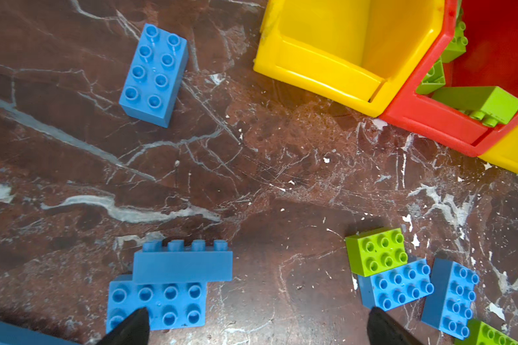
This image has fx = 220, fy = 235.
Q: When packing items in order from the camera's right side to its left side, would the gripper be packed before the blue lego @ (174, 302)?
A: yes
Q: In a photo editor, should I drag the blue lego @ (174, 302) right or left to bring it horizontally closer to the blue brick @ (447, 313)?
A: right
